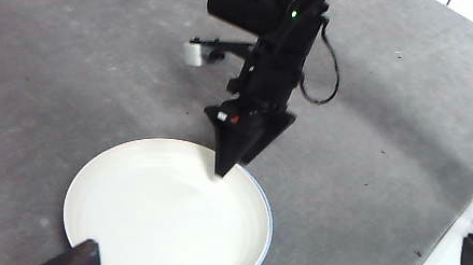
Q: How far apart are the fingertips and the white plate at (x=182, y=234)? Use centimeters. Return JSON.
A: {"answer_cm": 41.3}
